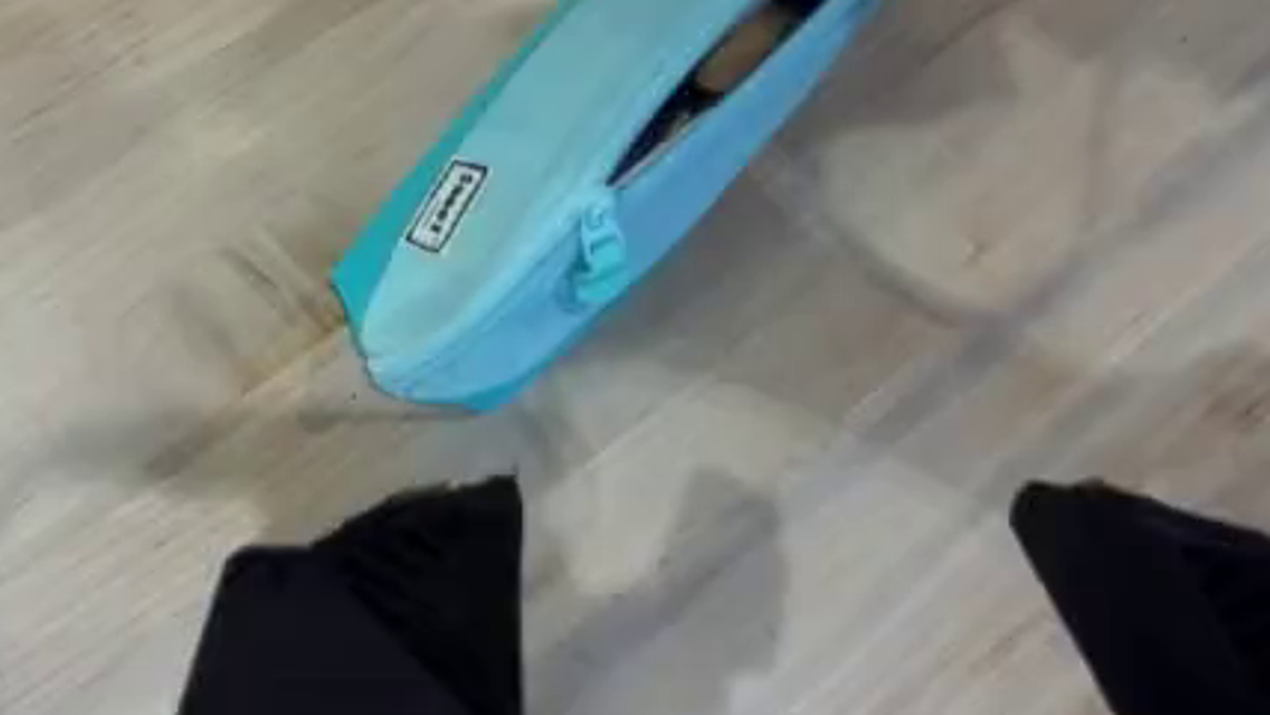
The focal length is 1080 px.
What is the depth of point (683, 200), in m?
0.357
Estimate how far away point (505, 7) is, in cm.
40.6
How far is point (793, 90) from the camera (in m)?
0.361
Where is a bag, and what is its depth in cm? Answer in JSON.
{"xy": [597, 146], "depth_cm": 32.2}
